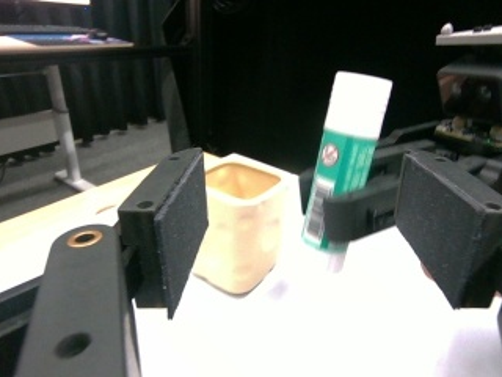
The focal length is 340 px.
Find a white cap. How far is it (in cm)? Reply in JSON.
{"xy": [361, 90], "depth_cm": 15.1}
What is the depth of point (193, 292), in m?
0.330
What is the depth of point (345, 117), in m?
0.155
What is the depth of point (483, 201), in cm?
7.5
